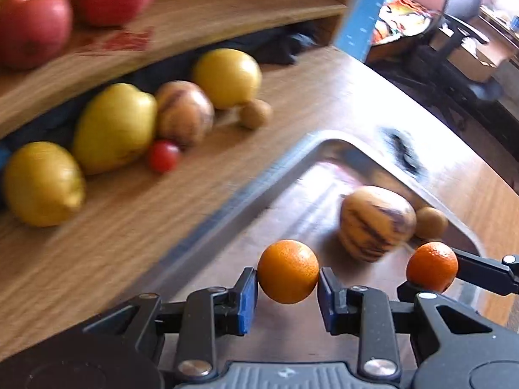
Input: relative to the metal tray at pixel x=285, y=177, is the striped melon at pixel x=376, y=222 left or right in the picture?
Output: right
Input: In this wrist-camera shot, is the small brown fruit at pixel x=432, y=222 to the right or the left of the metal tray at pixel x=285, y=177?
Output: right
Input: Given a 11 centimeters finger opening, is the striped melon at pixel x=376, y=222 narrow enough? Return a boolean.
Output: True
